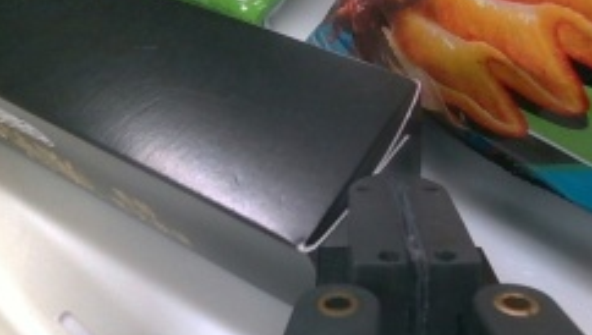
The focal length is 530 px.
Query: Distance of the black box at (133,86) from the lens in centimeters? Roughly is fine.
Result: 15 cm
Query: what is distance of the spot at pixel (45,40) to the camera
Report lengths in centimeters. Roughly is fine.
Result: 16 cm
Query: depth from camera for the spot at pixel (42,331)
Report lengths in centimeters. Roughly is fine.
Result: 16 cm
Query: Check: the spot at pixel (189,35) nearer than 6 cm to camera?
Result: No
